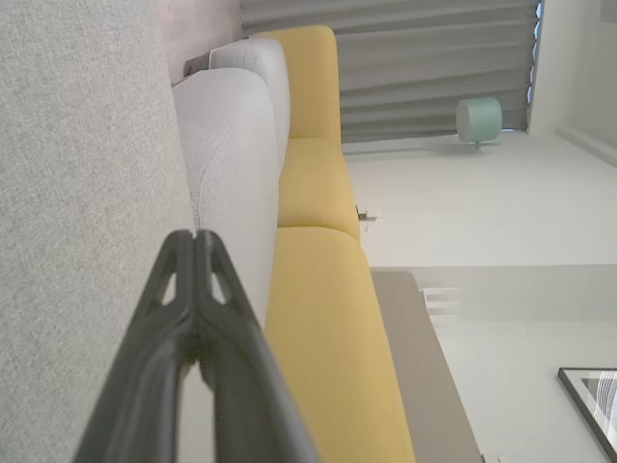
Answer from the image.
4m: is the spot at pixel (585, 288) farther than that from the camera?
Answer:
No
